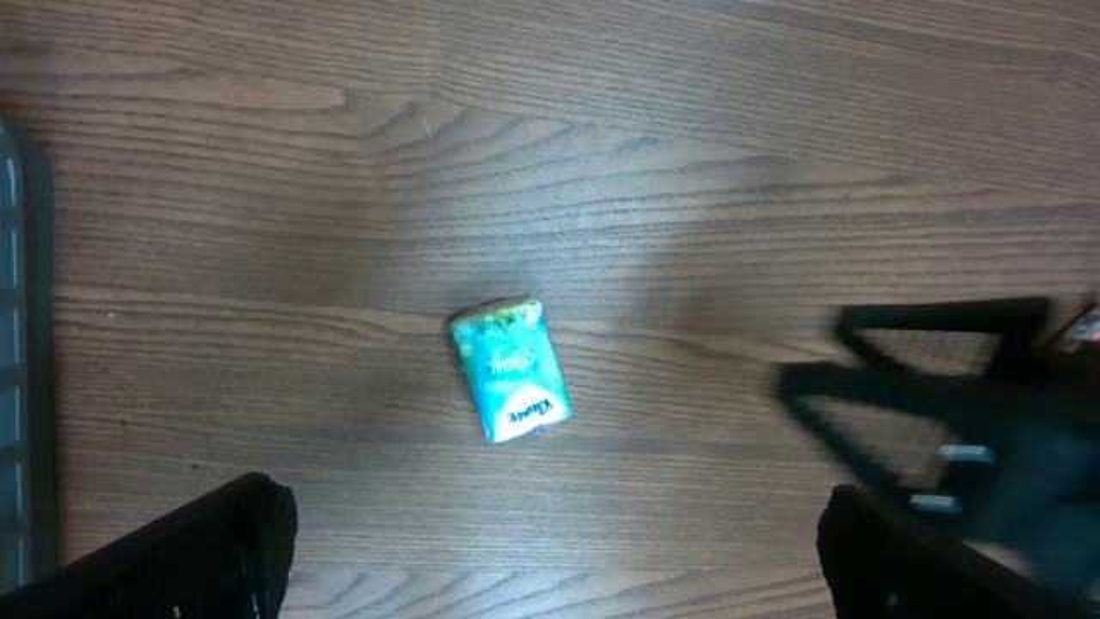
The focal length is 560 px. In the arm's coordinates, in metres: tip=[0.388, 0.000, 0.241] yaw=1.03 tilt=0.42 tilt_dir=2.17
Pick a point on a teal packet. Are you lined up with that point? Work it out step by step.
Teal packet: at (499, 329)
Going straight down, the gripper lands at: (477, 343)
Gap right in the picture: about 0.013 m
Gap up in the picture: about 0.008 m
Picture right, in the arm's axes = (cos(yaw), sin(yaw)) = (cos(1.03), sin(1.03)) = (0.515, 0.857)
Picture up, in the arm's axes = (-sin(yaw), cos(yaw)) = (-0.857, 0.515)
Move = gap right * picture right + gap up * picture up = 0.013 * (0.515, 0.857) + 0.008 * (-0.857, 0.515) = (0.000, 0.015) m
Target = tip + move = (0.388, 0.000) + (0.000, 0.015) = (0.388, 0.015) m
Distance to move = sqrt(0.000^2 + 0.015^2) = 0.015 m
Lined up (within 0.02 m)? 0.015 < 0.02, so yes
